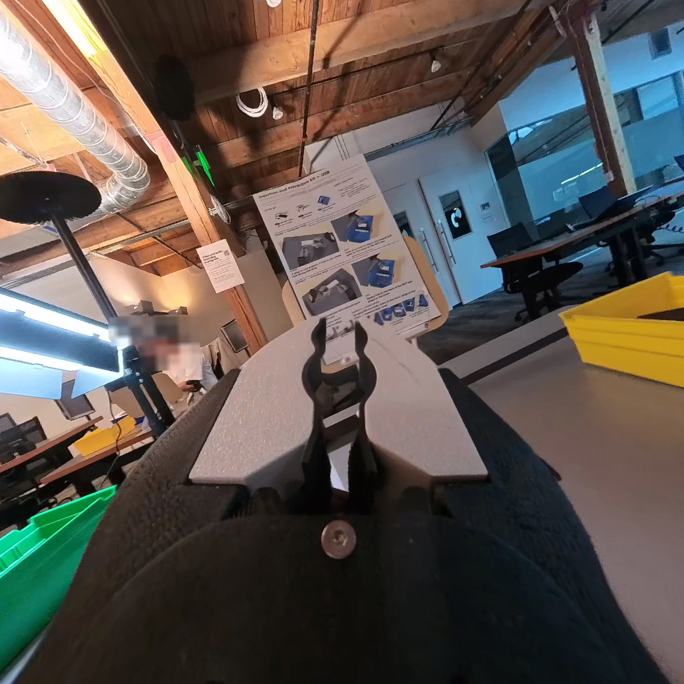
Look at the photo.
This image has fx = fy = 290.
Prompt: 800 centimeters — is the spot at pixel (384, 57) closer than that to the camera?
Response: yes

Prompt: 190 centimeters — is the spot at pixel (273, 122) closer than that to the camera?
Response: no

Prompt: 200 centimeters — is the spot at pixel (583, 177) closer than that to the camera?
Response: no

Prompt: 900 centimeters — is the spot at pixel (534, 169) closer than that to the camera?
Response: yes

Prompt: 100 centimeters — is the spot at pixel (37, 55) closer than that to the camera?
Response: no

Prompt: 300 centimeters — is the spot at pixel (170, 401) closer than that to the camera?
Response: yes

